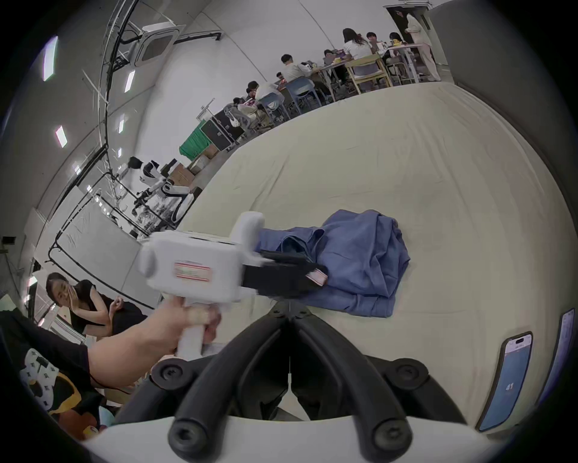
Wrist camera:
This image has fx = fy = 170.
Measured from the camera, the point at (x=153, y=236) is 14.6 centimeters away.
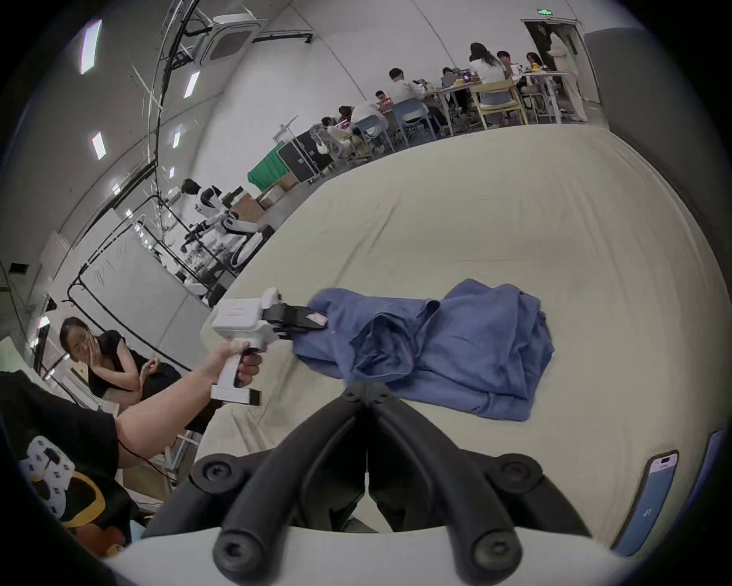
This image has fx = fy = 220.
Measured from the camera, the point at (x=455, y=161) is 69.6 centimeters away.
